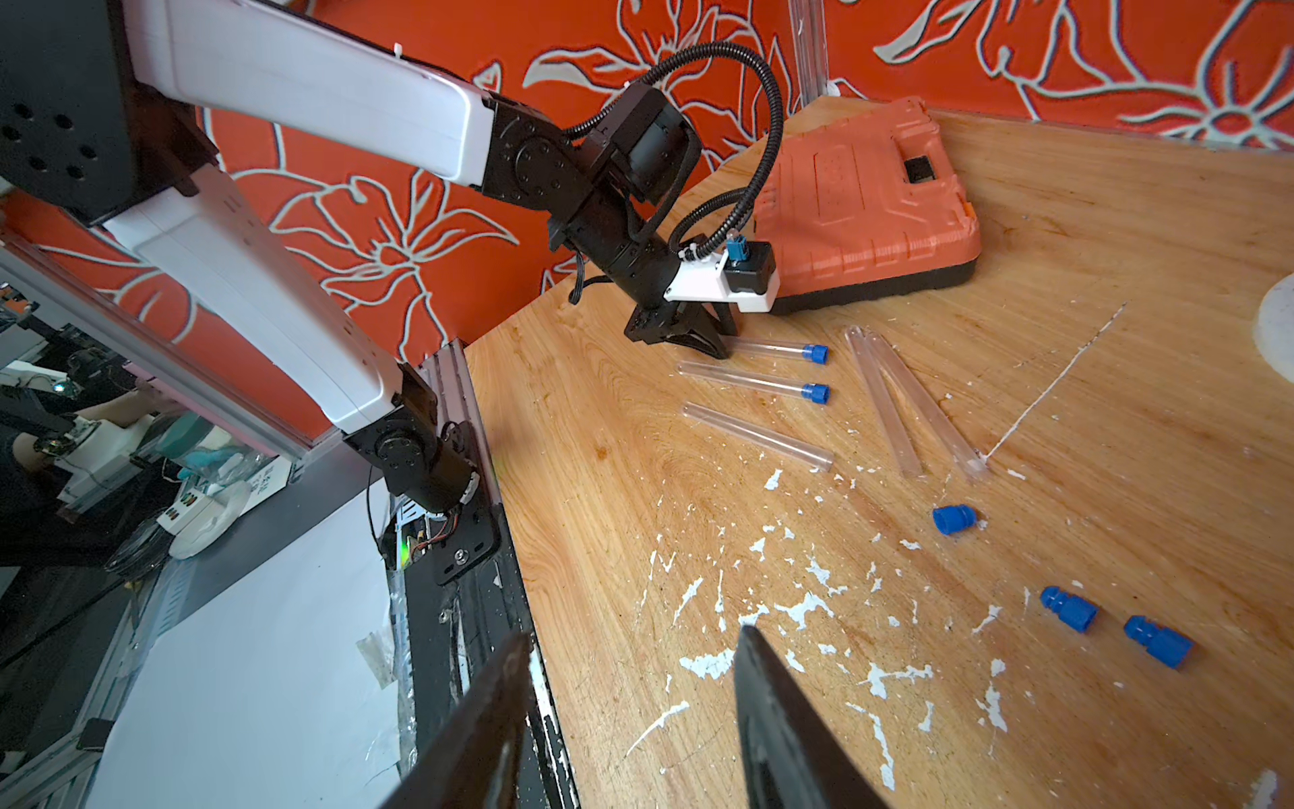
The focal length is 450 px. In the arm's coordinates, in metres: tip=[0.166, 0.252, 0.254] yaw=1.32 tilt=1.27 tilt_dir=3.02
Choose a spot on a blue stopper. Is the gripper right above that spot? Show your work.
Blue stopper: pixel (1075, 611)
Spot straight below the gripper: (795, 794)
Gap right in the image ≈ 0.165 m
Gap up in the image ≈ 0.066 m
Image right, in the arm's axes = (cos(yaw), sin(yaw)) = (cos(1.32), sin(1.32)) = (0.248, 0.969)
Image up, in the arm's axes = (-sin(yaw), cos(yaw)) = (-0.969, 0.248)
Move = gap right × image right + gap up × image up = 0.165 × (0.248, 0.969) + 0.066 × (-0.969, 0.248) = (-0.023, 0.176) m
New position = tip + move = (0.166, 0.252) + (-0.023, 0.176) = (0.143, 0.428) m
Length of the move = √((-0.023)² + 0.176²) = 0.177 m
Lined up (within 0.02 m)? 0.177 ≥ 0.02, so no
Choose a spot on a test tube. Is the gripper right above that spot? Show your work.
Test tube: pixel (792, 447)
Spot straight below the gripper: (795, 794)
Gap right in the image ≈ 0.047 m
Gap up in the image ≈ 0.206 m
Image right, in the arm's axes = (cos(yaw), sin(yaw)) = (cos(1.32), sin(1.32)) = (0.248, 0.969)
Image up, in the arm's axes = (-sin(yaw), cos(yaw)) = (-0.969, 0.248)
Move = gap right × image right + gap up × image up = 0.047 × (0.248, 0.969) + 0.206 × (-0.969, 0.248) = (-0.188, 0.097) m
New position = tip + move = (0.166, 0.252) + (-0.188, 0.097) = (-0.022, 0.349) m
Length of the move = √((-0.188)² + 0.097²) = 0.212 m
Lined up (within 0.02 m)? 0.212 ≥ 0.02, so no
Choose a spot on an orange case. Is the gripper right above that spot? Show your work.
Orange case: pixel (869, 234)
Spot straight below the gripper: (795, 794)
Gap right in the image ≈ 0.163 m
Gap up in the image ≈ 0.370 m
Image right, in the arm's axes = (cos(yaw), sin(yaw)) = (cos(1.32), sin(1.32)) = (0.248, 0.969)
Image up, in the arm's axes = (-sin(yaw), cos(yaw)) = (-0.969, 0.248)
Move = gap right × image right + gap up × image up = 0.163 × (0.248, 0.969) + 0.370 × (-0.969, 0.248) = (-0.318, 0.250) m
New position = tip + move = (0.166, 0.252) + (-0.318, 0.250) = (-0.152, 0.502) m
Length of the move = √((-0.318)² + 0.250²) = 0.405 m
Lined up (within 0.02 m)? 0.405 ≥ 0.02, so no
